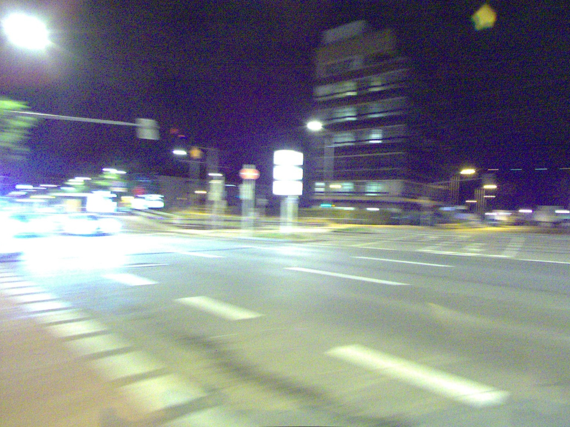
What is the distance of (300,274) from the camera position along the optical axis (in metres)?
7.74

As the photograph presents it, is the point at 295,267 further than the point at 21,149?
No

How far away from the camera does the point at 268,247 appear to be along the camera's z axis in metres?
13.4

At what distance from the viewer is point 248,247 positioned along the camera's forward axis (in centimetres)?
1345

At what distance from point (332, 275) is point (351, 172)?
47.9 meters

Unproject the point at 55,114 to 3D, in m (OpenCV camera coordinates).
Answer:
(-9.85, -4.11, 15.79)

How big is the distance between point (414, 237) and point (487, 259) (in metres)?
8.70

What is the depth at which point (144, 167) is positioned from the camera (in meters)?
81.0

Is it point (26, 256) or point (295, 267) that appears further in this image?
point (26, 256)

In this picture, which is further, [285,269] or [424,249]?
[424,249]

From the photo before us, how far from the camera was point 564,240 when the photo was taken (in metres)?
16.7

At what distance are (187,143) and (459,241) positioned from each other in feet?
78.8

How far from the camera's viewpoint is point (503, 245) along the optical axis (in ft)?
46.9

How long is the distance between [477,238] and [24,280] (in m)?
18.5

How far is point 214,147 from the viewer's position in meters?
33.3

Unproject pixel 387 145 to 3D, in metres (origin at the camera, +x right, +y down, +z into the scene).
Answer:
(15.20, -9.62, 51.02)

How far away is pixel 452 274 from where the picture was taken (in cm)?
774

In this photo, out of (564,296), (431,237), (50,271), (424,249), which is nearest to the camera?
(564,296)

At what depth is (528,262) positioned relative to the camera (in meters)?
9.34

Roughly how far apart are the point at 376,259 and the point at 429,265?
1486 millimetres

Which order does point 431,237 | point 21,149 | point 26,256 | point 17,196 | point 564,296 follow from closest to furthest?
point 564,296
point 26,256
point 431,237
point 21,149
point 17,196

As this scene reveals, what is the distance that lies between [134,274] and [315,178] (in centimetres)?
5277

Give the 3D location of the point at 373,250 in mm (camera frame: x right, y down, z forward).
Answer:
(3153, 1249, 12235)
